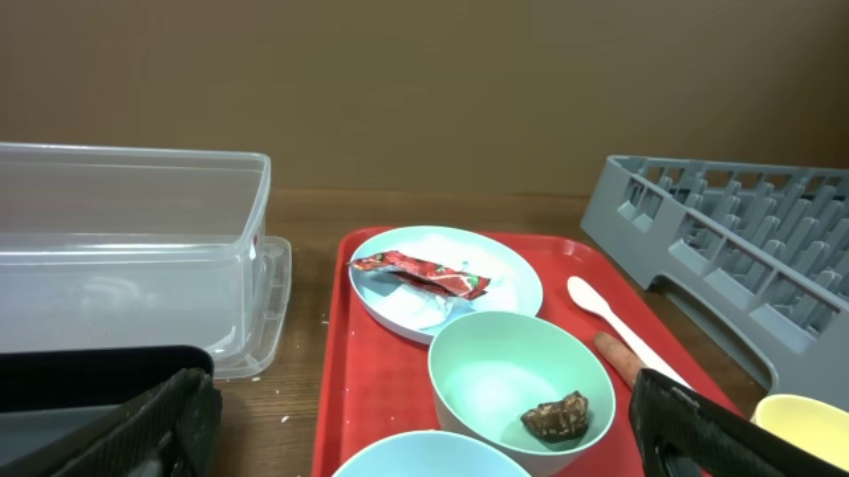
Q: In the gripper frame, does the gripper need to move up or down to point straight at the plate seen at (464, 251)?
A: down
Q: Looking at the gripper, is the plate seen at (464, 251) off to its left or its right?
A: right
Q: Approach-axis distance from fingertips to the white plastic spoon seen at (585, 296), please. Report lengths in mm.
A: 286
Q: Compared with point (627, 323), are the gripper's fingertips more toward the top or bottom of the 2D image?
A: bottom
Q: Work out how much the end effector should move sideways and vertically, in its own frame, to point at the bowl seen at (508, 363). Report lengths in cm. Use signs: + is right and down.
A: (6.5, 15.9)
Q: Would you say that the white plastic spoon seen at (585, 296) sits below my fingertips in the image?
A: no
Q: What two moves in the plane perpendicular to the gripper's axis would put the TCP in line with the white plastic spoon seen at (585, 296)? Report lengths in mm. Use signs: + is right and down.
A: (158, 164)
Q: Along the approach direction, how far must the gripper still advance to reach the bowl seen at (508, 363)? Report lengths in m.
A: 0.185
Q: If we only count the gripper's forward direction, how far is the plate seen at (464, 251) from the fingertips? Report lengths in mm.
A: 340
